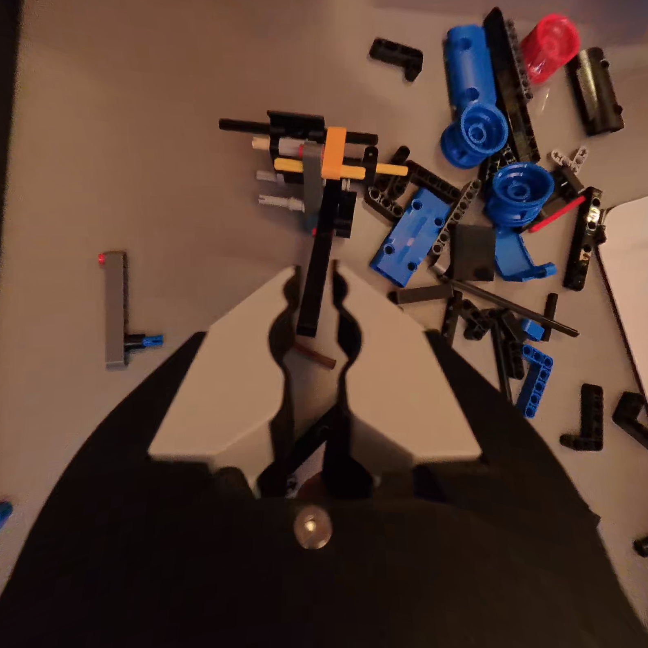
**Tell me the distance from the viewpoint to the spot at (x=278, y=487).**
17.3 cm

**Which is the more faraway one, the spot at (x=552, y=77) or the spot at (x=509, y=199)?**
The spot at (x=552, y=77)

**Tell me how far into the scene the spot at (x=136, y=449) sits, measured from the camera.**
6.5 cm

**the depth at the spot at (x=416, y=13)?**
19.4 cm

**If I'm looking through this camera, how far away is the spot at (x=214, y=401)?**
7.4 cm

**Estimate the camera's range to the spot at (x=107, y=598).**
4.5 cm

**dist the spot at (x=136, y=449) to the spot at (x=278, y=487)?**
12.3 cm

